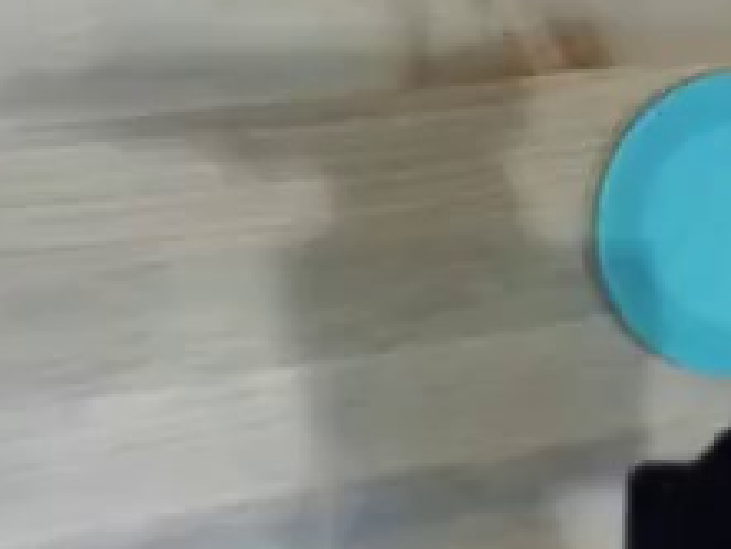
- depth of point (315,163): 44 centimeters.
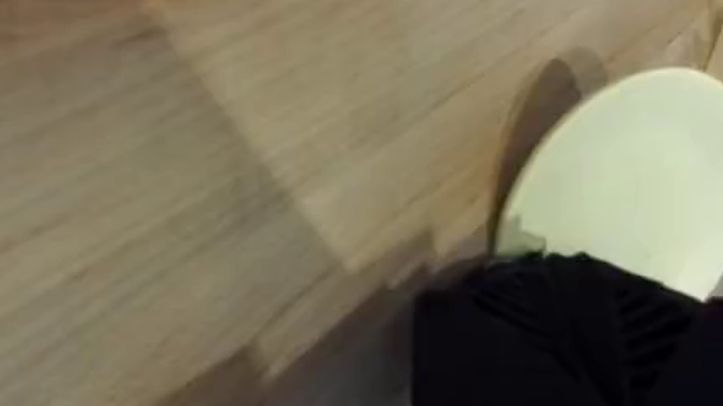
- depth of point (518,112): 18 centimeters.
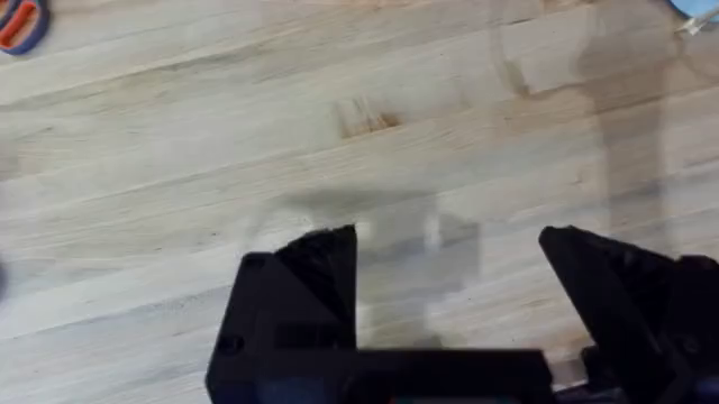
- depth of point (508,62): 50 centimeters.
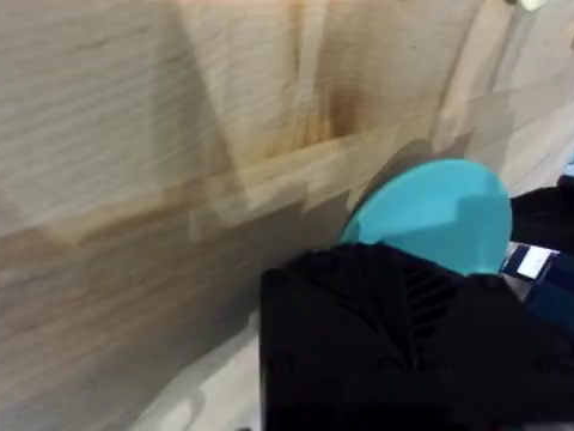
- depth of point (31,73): 7 centimeters.
